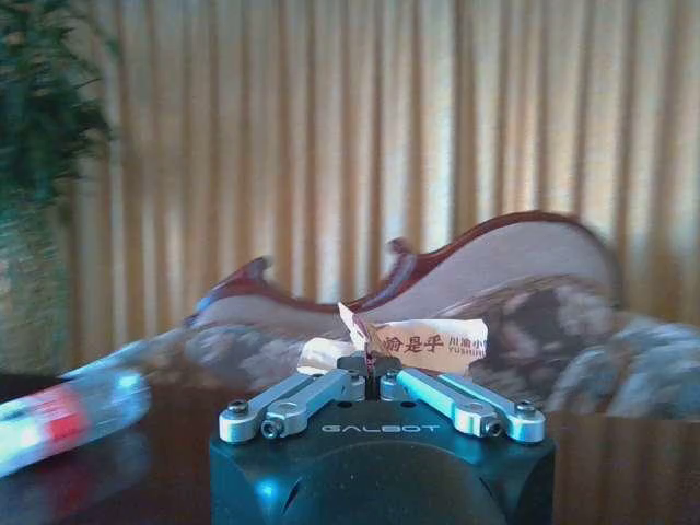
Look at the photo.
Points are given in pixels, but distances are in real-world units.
How far off is point (493,256) from point (544,264)? Don't use digits. -> Seventeen centimetres.
Depth-wise, which is further back, point (258,373) or point (528,156)? -> Point (528,156).
Point (493,256) vs point (404,132): is the first one farther from the camera? -> No.
Which one's nearer, point (628,112) or point (544,264)? -> Point (544,264).
What is the depth value of point (513,324)? Don't use digits. -> One hundred thirty-four centimetres.
